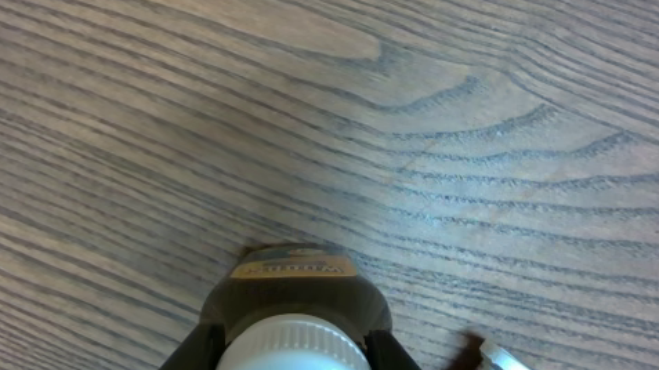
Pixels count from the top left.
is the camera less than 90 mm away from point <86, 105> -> Nope.
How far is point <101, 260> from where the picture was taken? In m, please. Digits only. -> 0.175
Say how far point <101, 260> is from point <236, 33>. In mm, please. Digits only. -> 108
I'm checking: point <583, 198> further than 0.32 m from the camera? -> Nope.
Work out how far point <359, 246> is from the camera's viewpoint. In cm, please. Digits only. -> 17.9
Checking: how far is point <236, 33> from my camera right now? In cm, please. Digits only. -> 18.1
